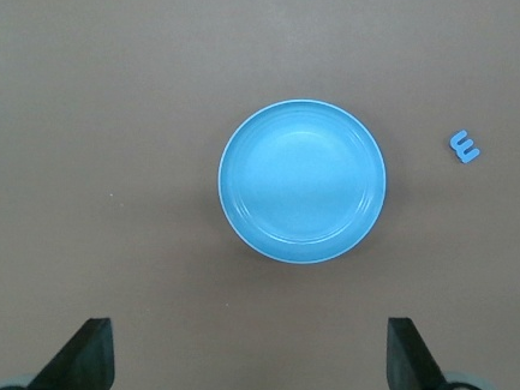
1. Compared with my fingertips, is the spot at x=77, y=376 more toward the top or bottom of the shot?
Bottom.
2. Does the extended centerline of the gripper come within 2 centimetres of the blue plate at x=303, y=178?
No.
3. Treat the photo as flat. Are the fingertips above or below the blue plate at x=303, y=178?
Below.
